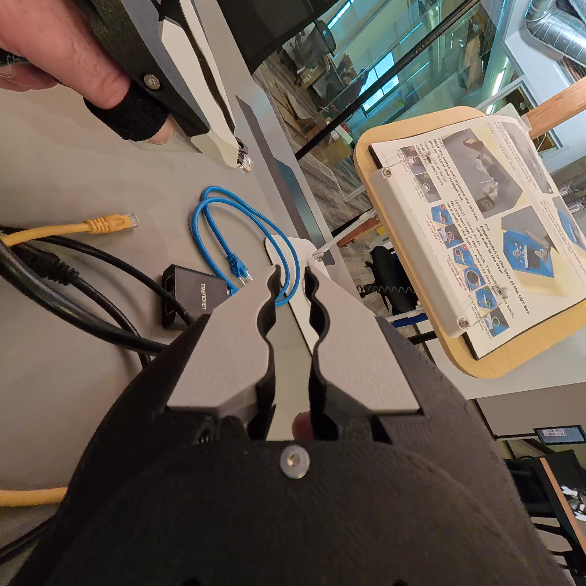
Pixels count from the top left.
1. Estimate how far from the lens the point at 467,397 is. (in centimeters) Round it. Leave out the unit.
395
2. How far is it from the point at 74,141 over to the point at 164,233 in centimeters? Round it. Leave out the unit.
9
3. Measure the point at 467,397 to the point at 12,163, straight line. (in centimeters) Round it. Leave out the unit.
514
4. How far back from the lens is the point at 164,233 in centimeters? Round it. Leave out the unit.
23
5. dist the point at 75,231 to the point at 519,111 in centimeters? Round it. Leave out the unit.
525
